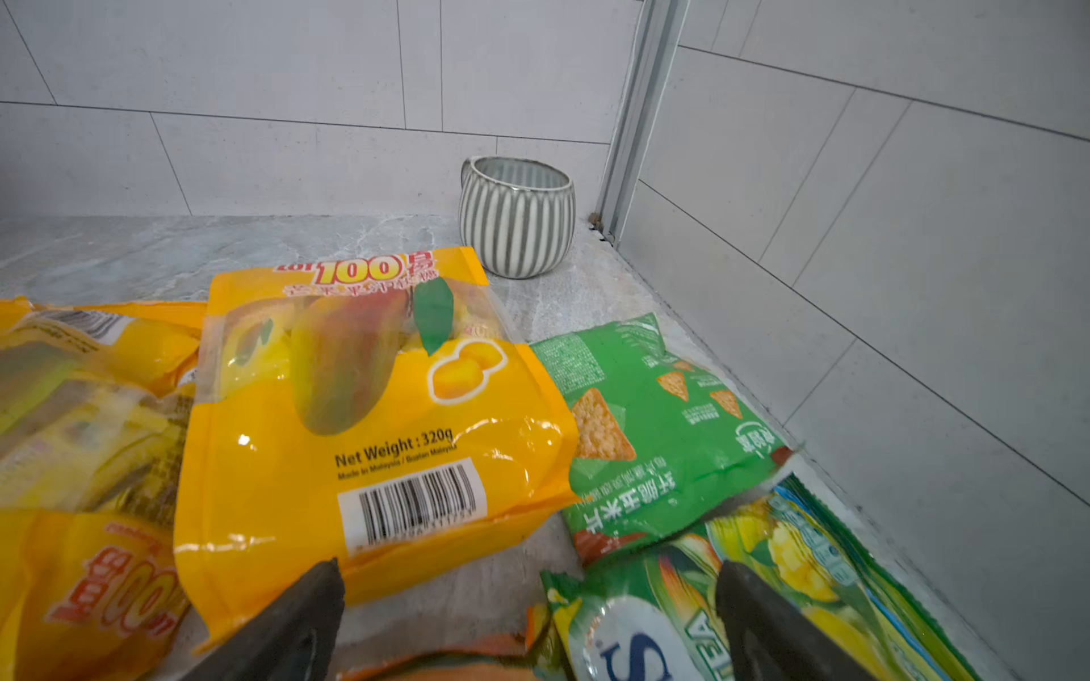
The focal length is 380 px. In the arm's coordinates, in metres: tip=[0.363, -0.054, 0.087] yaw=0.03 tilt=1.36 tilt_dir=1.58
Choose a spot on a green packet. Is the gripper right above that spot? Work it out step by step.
Green packet: at (675, 445)
Spot straight below the gripper: (505, 657)
Offset right in the image ≈ 0.079 m
Offset up in the image ≈ 0.080 m
Image right, in the arm's axes = (cos(yaw), sin(yaw)) = (cos(0.03), sin(0.03)) = (1.000, 0.030)
Image up, in the arm's axes = (-sin(yaw), cos(yaw)) = (-0.030, 1.000)
Move = offset right × image right + offset up × image up = 0.079 × (1.000, 0.030) + 0.080 × (-0.030, 1.000) = (0.077, 0.082) m
Goal = tip + move = (0.363, -0.054) + (0.077, 0.082) = (0.440, 0.028) m
Distance to move = √(0.077² + 0.082²) = 0.112 m
Lined up (within 0.02 m)? 0.112 ≥ 0.02, so no
